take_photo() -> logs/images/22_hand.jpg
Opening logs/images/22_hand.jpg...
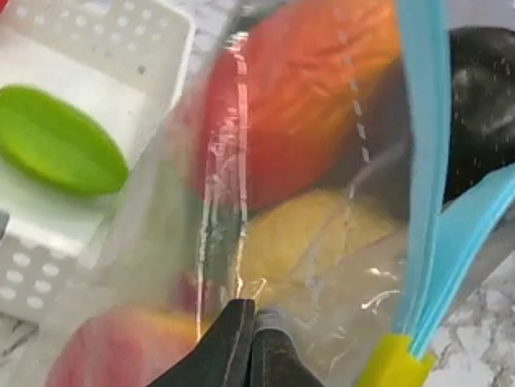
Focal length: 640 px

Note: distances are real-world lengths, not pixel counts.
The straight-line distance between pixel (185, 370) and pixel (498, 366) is 52.4 centimetres.
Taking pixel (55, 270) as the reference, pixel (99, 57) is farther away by 24.0 centimetres.
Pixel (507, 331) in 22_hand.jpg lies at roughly 60.7 centimetres from the camera.
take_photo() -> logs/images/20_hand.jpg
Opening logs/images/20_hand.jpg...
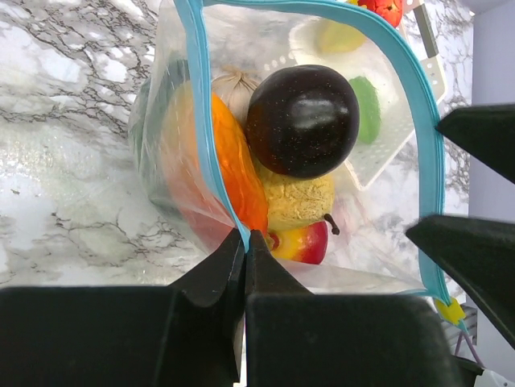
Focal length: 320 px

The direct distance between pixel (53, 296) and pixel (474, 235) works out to 10.9 centimetres.
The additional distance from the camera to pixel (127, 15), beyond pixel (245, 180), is 14.2 centimetres.
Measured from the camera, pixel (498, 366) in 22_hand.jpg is 55.5 centimetres away.
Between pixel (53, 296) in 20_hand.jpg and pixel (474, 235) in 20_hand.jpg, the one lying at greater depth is pixel (474, 235) in 20_hand.jpg.
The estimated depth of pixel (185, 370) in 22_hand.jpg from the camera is 10.1 centimetres.
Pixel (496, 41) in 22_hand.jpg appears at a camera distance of 21.9 centimetres.
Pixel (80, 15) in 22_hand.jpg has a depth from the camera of 53.1 centimetres.
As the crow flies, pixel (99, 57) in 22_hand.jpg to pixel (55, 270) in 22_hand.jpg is 28.6 centimetres.
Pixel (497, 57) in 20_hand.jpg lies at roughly 75.5 centimetres from the camera.
